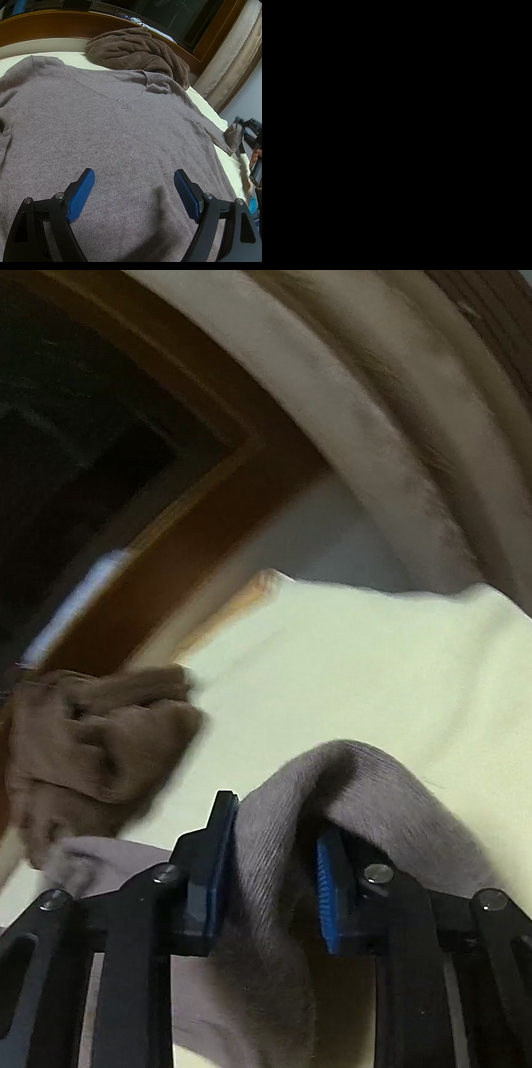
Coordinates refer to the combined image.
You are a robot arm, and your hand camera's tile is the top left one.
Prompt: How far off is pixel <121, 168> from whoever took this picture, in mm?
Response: 128 mm

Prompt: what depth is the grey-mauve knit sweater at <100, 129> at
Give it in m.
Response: 0.153 m

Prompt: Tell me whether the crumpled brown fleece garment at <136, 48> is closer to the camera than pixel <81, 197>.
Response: nope

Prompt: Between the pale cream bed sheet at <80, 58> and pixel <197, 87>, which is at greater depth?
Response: pixel <197, 87>

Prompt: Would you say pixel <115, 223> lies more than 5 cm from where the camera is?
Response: yep

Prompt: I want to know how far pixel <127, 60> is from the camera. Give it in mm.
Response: 299 mm

